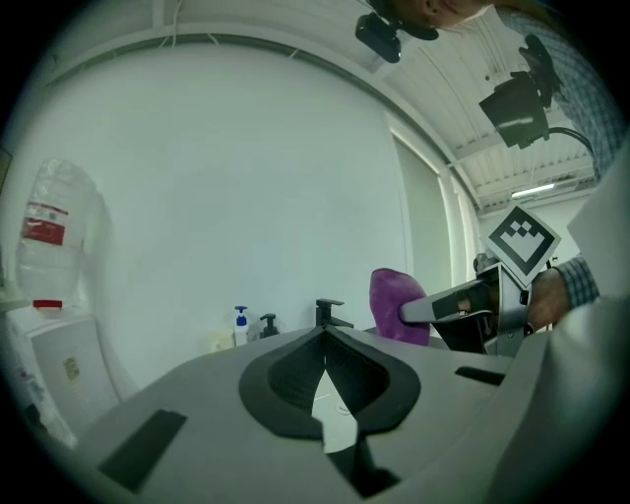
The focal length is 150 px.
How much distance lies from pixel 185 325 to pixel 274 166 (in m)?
0.670

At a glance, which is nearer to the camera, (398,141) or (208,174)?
(208,174)

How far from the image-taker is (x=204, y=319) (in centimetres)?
39.2

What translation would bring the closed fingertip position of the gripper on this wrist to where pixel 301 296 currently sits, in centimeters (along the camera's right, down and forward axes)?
(-6.8, 11.9, 44.0)

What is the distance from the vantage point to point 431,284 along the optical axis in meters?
1.420

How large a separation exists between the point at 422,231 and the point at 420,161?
3.584ft

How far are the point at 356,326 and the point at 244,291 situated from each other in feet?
1.699

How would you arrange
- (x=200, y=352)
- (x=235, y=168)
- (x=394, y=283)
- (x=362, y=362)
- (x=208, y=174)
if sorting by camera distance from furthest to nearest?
(x=235, y=168) → (x=208, y=174) → (x=200, y=352) → (x=394, y=283) → (x=362, y=362)

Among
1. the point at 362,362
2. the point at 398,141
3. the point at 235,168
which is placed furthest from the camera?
the point at 398,141

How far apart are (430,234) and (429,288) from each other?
24.40 inches

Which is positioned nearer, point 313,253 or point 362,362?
point 362,362

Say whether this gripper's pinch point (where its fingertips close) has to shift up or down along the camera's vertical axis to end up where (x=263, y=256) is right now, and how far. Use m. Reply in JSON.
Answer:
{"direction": "up", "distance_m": 0.037}

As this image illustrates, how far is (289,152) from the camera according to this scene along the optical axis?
1.935 ft

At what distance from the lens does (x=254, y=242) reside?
0.495 m

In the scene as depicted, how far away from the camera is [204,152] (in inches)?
16.97

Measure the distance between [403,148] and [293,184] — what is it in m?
1.689

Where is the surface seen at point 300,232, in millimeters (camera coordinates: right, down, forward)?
(-65, -74, 576)

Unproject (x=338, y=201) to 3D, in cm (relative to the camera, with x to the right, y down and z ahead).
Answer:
(9.7, -23.7, 67.4)

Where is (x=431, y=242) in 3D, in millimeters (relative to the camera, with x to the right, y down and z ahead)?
(1323, -105, 1479)

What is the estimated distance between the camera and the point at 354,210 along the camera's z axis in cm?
71.6

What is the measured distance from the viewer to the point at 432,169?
70.43 inches

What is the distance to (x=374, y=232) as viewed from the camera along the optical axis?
2.497ft

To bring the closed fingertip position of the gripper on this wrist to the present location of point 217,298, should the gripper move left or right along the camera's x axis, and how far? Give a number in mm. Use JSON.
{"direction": "left", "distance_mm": 336}

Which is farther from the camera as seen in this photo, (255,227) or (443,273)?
(443,273)

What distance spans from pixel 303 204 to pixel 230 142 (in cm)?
41.0

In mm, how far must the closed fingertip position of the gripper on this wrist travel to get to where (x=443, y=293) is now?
128

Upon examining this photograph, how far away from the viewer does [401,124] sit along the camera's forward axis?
1184 millimetres
